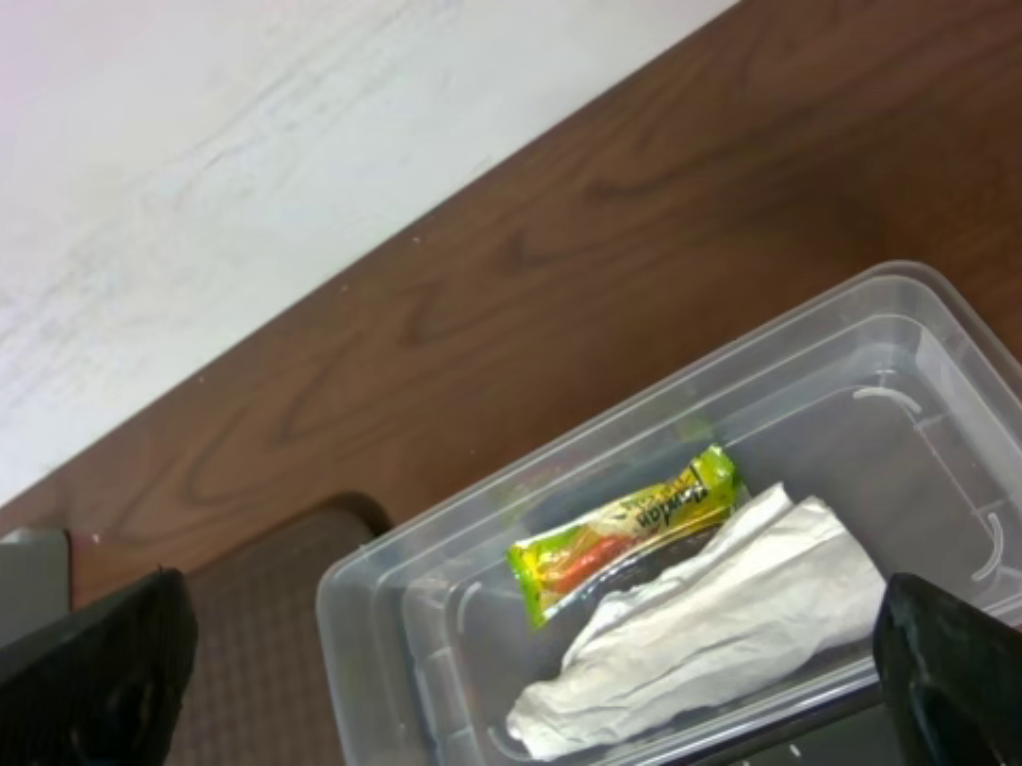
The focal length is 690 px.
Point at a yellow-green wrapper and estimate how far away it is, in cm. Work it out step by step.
Location: (563, 560)
Opposite edges: (523, 587), (734, 466)
Span in the image = sqrt((734 - 523)^2 + (587 - 466)^2) = 243 px
Actual span ≈ 13.0 cm
Distance = focal length * actual span / span in the image = 690 * 13.0 / 243 = 36.9 cm
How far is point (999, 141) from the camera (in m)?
0.360
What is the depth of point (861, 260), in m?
0.375
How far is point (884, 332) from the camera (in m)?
0.304
